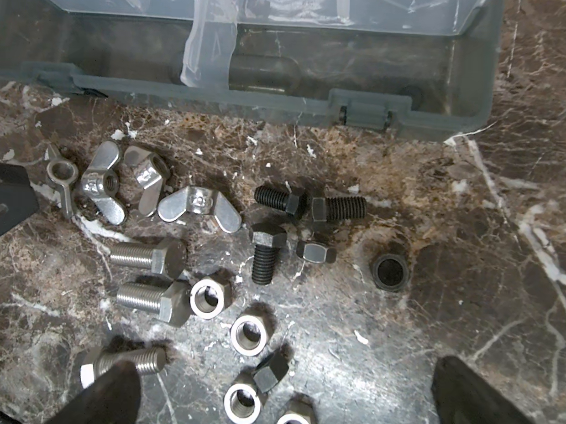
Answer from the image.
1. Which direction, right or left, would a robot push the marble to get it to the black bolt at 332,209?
left
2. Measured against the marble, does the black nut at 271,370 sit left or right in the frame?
left
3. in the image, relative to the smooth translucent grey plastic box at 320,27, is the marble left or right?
right
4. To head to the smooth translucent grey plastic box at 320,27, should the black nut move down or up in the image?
up
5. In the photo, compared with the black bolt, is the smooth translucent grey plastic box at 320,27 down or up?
up
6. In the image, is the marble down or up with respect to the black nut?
up
